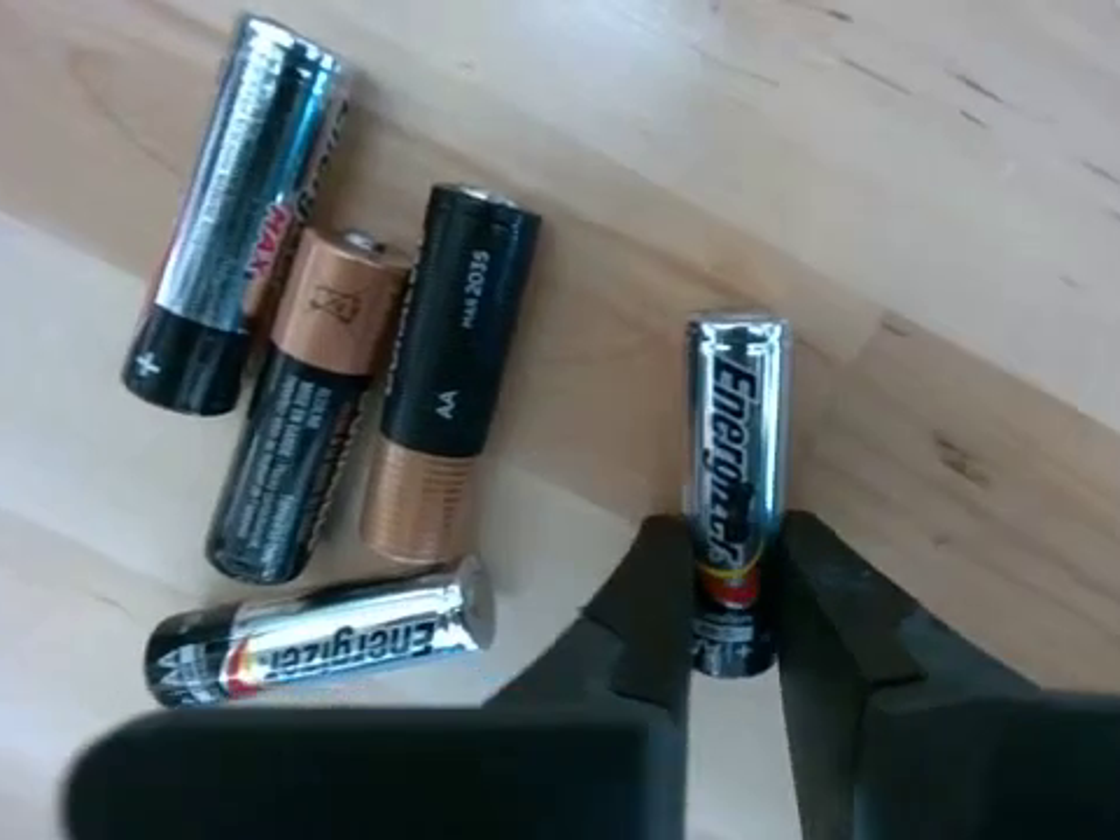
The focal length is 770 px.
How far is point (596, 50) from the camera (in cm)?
9.3
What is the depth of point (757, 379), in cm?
9.3
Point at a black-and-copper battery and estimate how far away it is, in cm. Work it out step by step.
Pixel: (472, 271)
Edge pixels: (403, 560), (488, 192)
Span in pixels = sqrt((488 - 403)^2 + (560 - 192)^2) = 378 px
True span: about 4.8 cm
Distance = focal length * true span / span in pixels = 770 * 4.8 / 378 = 9.8 cm
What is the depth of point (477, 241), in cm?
8.8
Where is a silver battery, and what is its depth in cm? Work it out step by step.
Pixel: (736, 339)
Edge pixels: (734, 607), (739, 313)
Span in pixels = sqrt((739 - 734)^2 + (607 - 313)^2) = 294 px
True span: about 3.8 cm
Distance = focal length * true span / span in pixels = 770 * 3.8 / 294 = 10.0 cm
